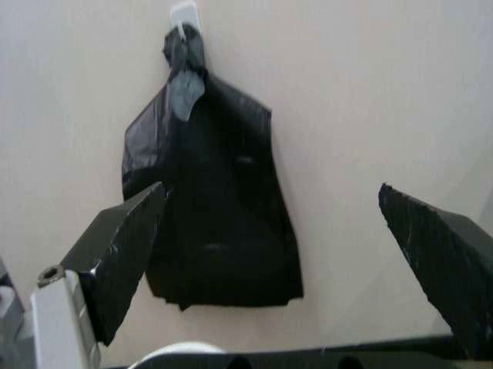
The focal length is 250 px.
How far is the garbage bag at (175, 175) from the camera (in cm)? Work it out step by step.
Physical size ≈ 28.4 cm
Edges: (122, 186), (272, 157)
Apparent size = sqrt((272 - 122)^2 + (186 - 157)^2) = 153 px
Depth = focal length * physical size / apparent size = 250 * 28.4 / 153 = 46.4 cm
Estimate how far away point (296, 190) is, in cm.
51.0
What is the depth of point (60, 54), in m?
0.497
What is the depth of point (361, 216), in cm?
50.6
